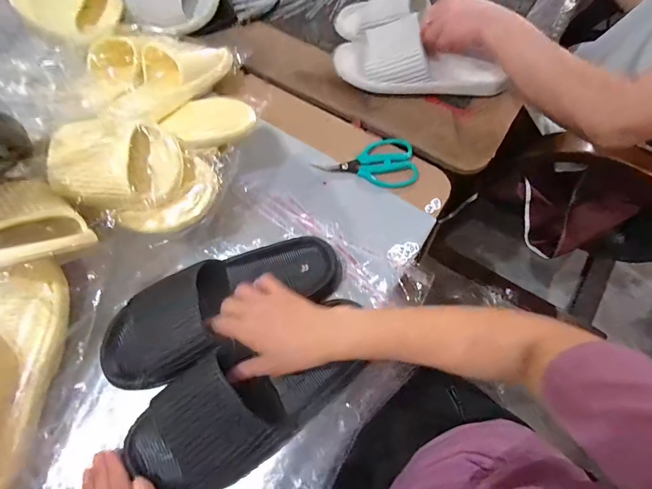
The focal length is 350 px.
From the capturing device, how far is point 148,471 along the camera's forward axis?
0.345 m

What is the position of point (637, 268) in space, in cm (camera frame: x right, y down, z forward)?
(104.3, 8.0, 109.2)

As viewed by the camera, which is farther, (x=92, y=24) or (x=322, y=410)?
(x=92, y=24)

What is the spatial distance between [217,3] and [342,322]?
62.2cm

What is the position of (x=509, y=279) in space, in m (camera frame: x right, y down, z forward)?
(0.640, 0.122, 1.162)

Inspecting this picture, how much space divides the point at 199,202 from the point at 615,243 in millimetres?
934

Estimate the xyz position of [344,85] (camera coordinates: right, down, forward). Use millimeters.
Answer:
(33, -265, 588)

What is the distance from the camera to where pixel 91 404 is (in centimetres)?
38.7

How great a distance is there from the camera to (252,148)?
49.1 centimetres

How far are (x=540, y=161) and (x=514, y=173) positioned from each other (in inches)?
2.86

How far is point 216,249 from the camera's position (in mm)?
469

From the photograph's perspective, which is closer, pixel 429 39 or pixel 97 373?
pixel 97 373

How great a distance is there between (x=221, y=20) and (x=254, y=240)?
0.453 m

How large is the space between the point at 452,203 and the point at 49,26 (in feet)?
3.337

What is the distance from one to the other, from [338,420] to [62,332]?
1.025 feet

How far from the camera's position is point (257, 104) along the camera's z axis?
0.502m

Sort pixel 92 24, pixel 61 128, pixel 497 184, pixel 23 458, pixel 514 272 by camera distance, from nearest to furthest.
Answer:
pixel 23 458 → pixel 61 128 → pixel 92 24 → pixel 497 184 → pixel 514 272

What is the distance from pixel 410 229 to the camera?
0.465m

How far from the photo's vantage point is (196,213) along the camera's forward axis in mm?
426

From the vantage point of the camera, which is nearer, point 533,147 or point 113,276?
point 113,276

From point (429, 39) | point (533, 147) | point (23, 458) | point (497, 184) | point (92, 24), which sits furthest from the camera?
point (497, 184)

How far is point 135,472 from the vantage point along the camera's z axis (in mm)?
346

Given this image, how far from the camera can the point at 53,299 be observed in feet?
1.277
